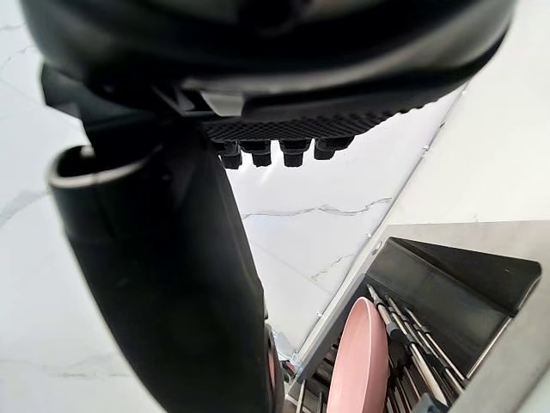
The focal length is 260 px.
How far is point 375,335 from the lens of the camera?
0.269 metres

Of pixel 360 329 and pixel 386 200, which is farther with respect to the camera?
pixel 386 200

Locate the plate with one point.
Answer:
[360,360]

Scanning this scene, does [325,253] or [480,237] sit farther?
[325,253]

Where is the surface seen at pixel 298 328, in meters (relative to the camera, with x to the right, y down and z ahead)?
(0.043, 0.266, 0.583)

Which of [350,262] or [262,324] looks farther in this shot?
[350,262]

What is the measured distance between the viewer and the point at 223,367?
6.2cm

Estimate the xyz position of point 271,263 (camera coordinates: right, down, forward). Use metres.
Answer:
(-0.018, 0.125, 0.601)

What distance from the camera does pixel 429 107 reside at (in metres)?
0.536

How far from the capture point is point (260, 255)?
0.607 meters

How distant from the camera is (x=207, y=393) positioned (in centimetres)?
6.2

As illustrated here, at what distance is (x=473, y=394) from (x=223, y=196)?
4.29 inches

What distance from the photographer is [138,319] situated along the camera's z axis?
5.3cm

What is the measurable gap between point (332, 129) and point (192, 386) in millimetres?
75

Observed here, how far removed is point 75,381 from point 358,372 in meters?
0.703

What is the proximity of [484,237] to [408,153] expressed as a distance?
0.467 meters

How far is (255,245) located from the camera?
61.0 cm

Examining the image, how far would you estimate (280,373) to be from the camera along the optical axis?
0.299 ft
